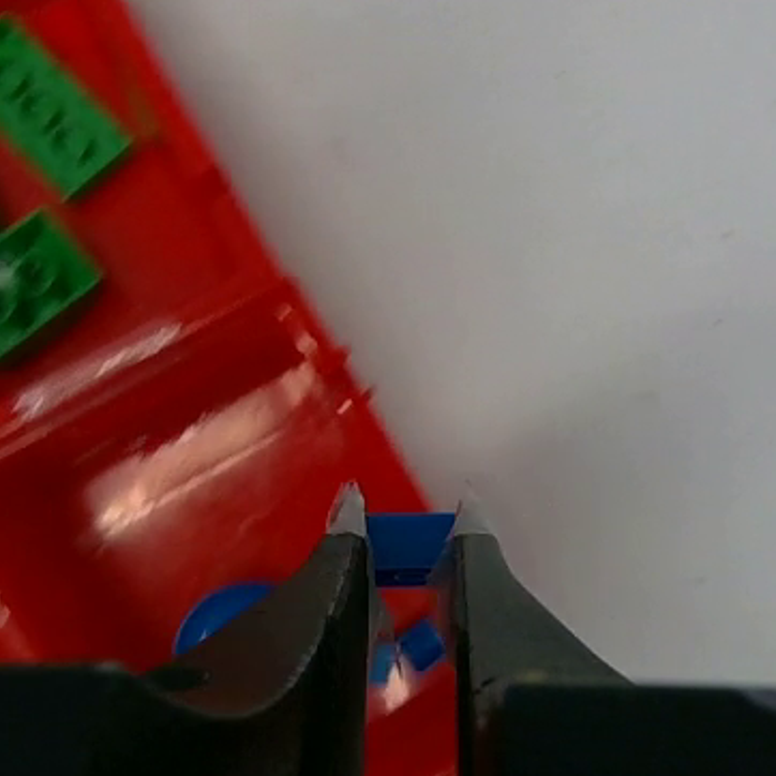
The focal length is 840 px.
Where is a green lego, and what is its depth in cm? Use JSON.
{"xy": [5, 71], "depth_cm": 28.9}
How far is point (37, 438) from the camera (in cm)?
22.0
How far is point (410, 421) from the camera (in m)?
0.321
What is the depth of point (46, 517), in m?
0.270
